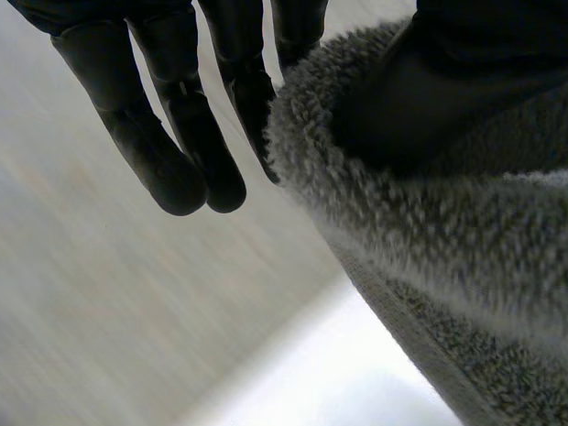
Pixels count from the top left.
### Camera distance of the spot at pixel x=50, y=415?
around 52.0 cm

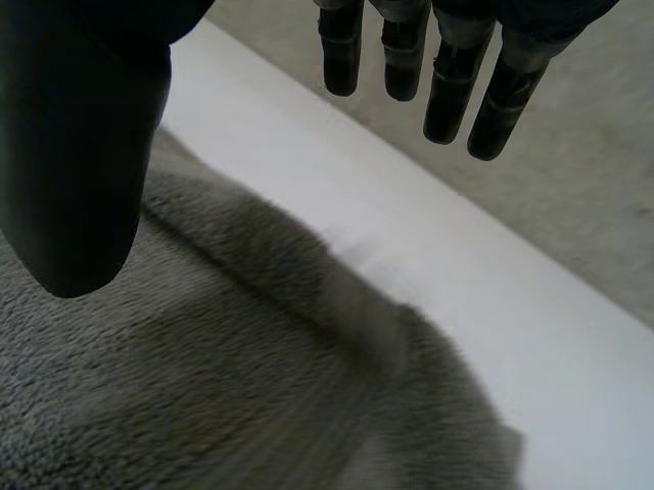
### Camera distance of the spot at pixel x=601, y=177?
around 47.9 cm

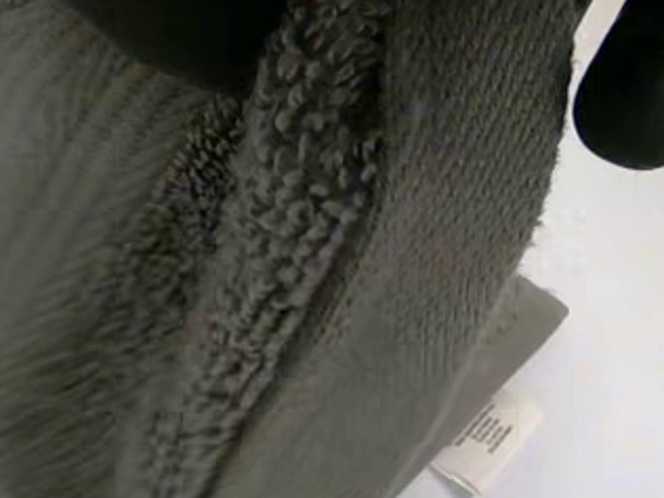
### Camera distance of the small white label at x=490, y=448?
around 27.0 cm

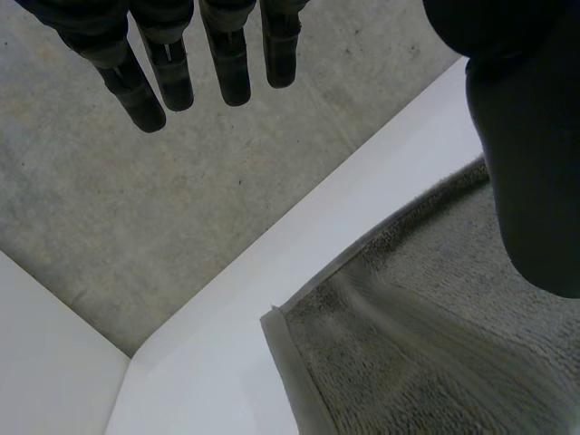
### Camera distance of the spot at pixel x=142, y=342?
around 63.8 cm

